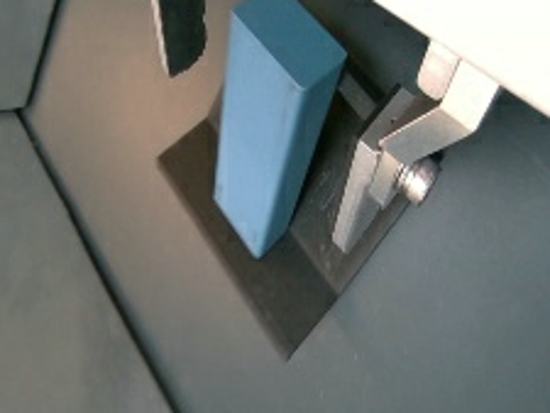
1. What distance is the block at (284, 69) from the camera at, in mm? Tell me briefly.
The z-distance from the camera to the block at (284, 69) is 135 millimeters.
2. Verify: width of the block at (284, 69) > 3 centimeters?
Yes
